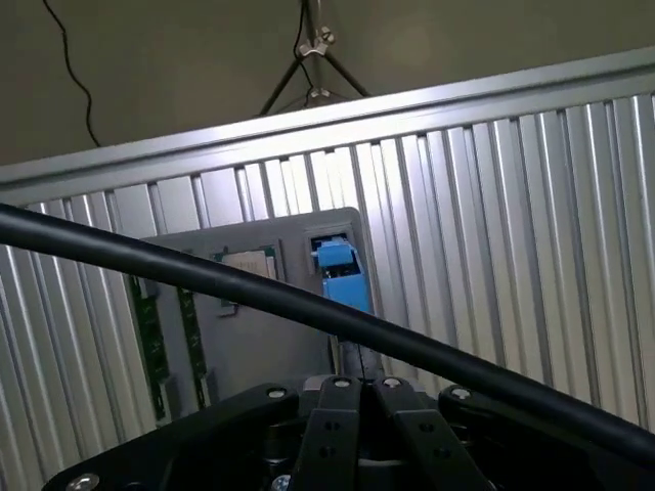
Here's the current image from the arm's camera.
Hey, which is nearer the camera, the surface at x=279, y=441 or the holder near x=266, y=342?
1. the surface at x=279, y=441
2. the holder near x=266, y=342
1
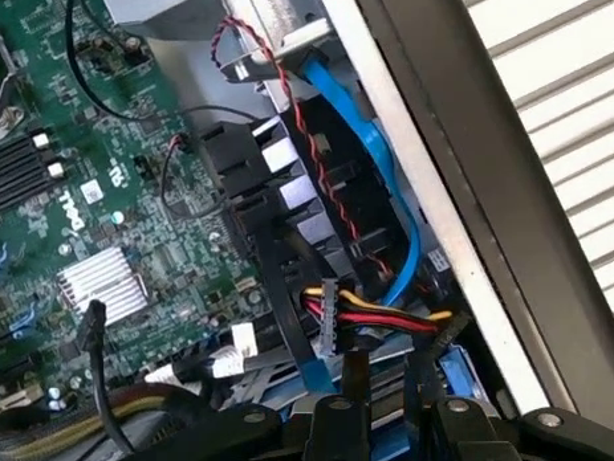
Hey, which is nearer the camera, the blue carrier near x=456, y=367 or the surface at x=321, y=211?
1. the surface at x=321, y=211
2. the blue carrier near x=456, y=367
2
